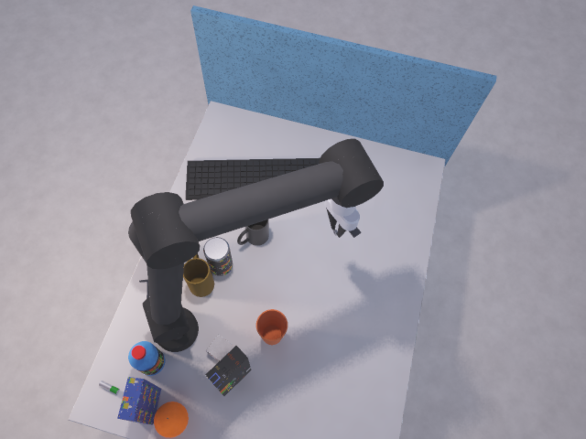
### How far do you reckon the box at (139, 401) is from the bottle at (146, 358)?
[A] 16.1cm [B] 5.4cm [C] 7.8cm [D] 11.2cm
[D] 11.2cm

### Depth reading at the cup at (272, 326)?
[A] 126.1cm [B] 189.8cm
[A] 126.1cm

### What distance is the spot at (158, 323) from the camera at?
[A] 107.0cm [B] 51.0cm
[A] 107.0cm

